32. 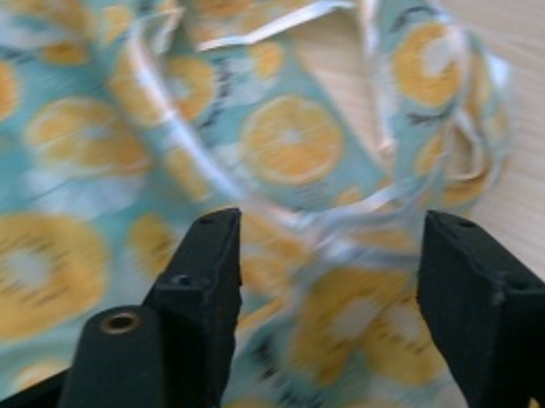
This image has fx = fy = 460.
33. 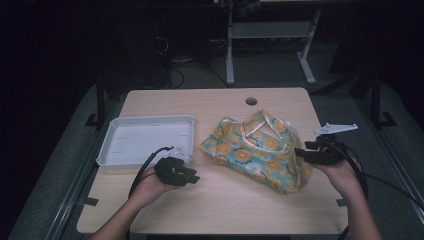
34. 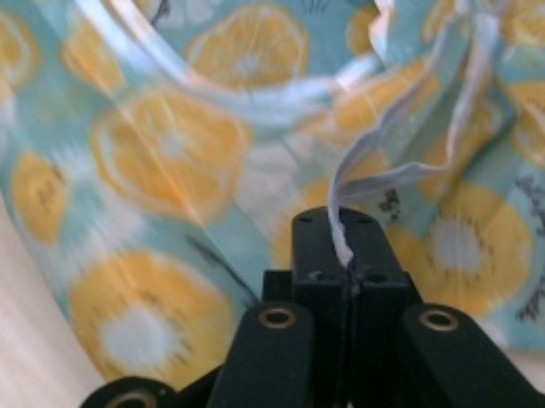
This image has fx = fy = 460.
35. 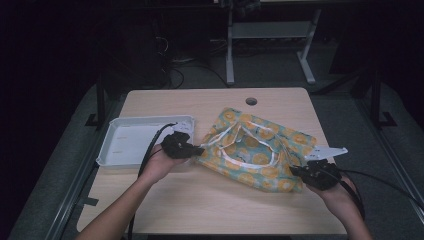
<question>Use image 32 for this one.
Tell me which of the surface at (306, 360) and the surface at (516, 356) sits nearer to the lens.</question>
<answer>The surface at (516, 356) is closer.</answer>
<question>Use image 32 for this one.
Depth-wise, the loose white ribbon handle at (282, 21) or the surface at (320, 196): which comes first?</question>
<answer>It's the surface at (320, 196).</answer>
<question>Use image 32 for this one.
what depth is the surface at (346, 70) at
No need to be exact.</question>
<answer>It's 0.27 m away.</answer>
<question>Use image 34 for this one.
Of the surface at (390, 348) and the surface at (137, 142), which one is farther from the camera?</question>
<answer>The surface at (137, 142) is the farther one.</answer>
